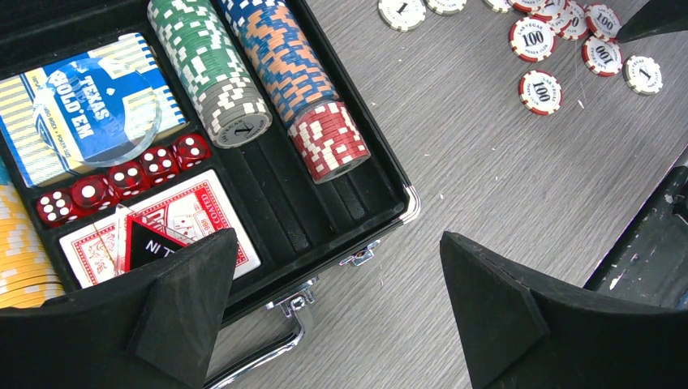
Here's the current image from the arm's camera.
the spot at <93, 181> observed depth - 8 in.
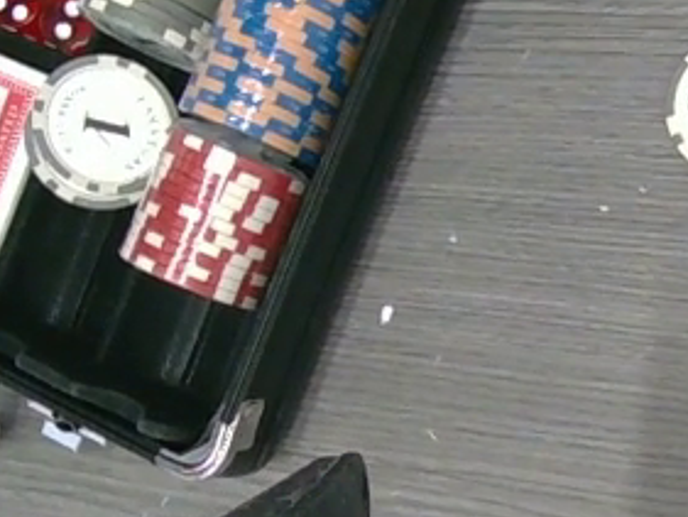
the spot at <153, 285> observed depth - 13 in.
